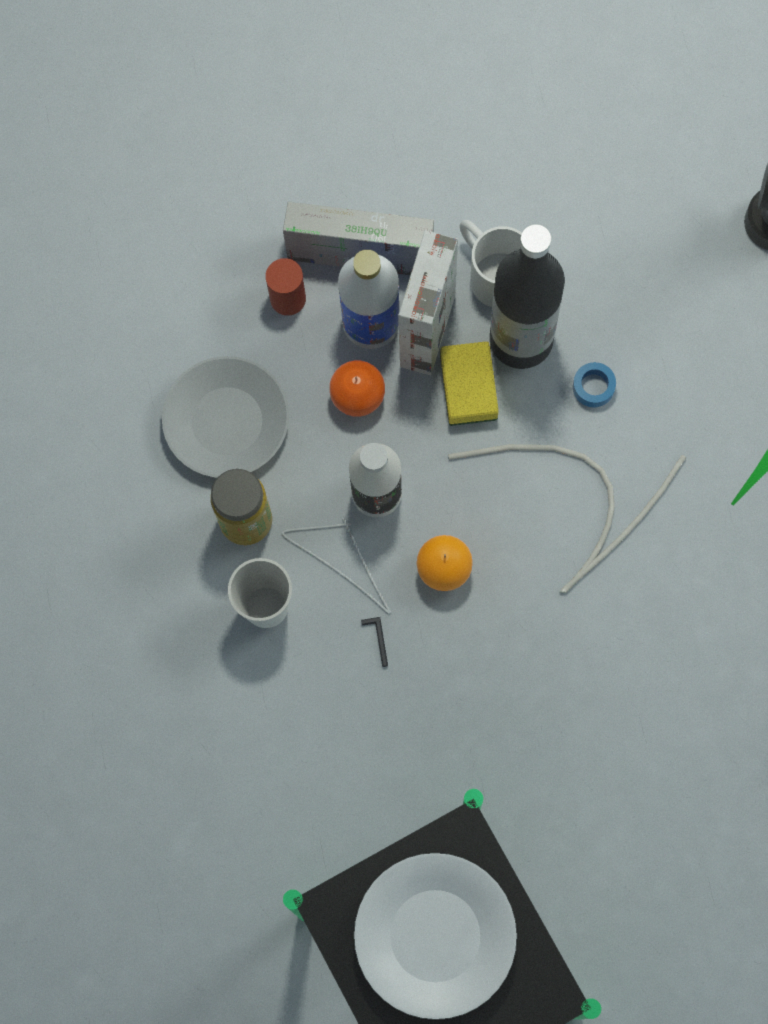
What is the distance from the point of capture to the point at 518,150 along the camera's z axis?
2.345m

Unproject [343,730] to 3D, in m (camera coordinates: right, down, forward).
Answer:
(-0.046, 0.246, 2.167)

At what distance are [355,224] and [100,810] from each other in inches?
28.60

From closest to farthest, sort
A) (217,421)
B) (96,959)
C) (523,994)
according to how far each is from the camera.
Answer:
(523,994) → (96,959) → (217,421)

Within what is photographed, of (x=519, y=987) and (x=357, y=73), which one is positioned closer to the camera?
(x=519, y=987)

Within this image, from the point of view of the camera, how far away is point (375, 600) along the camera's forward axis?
7.223 feet

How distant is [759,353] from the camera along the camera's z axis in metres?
2.272

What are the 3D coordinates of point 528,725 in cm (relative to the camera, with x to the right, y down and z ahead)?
(16.2, 24.0, 216.5)

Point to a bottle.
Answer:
(369,300)

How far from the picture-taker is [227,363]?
2.262 meters

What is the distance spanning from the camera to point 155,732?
217.1 centimetres

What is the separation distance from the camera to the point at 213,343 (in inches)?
90.09

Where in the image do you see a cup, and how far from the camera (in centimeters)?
(260, 592), 220.5 centimeters

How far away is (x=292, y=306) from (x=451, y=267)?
0.221 m

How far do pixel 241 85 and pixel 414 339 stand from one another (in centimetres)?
44.2

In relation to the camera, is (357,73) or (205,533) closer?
(205,533)

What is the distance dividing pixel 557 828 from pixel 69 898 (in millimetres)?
544

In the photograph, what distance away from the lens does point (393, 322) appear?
223.5 cm

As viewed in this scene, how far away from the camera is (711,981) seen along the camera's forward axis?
209.0 cm
